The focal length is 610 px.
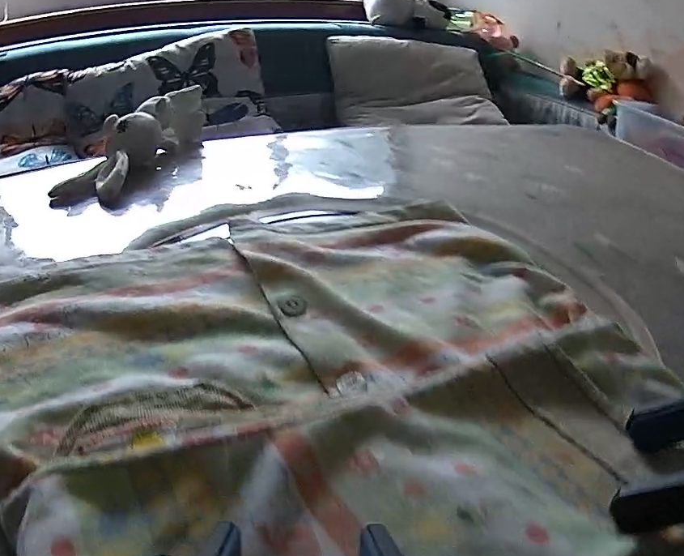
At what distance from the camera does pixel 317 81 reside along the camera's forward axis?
193.8 cm

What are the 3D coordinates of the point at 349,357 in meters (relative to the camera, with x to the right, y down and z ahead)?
(0.003, 0.035, 0.268)

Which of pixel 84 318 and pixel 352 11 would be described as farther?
pixel 352 11

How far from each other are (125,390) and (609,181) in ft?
1.808

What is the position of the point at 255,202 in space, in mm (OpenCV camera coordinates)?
(-64, -58, 451)

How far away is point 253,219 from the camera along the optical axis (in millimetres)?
423

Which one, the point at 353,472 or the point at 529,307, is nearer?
the point at 353,472

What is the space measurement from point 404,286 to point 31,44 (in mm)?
1808

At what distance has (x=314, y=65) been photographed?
1917 mm

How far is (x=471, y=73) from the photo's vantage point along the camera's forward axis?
2055 millimetres

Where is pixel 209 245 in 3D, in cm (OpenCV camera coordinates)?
(-8.3, -2.2, 37.2)

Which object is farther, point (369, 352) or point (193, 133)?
point (193, 133)

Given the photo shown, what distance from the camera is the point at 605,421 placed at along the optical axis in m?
0.226

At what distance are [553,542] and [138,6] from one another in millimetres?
2198

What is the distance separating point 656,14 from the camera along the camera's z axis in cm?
171.7

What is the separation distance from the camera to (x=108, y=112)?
156.2 centimetres

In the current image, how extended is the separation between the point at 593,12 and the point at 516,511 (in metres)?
2.269

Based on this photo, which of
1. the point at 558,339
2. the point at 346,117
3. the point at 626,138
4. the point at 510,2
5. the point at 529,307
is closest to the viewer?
the point at 558,339

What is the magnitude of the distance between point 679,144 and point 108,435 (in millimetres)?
1713

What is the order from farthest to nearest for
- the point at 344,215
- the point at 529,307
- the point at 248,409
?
the point at 344,215 > the point at 529,307 > the point at 248,409

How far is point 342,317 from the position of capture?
0.296m

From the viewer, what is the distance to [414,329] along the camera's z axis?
0.289m

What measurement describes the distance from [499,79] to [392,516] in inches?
89.46
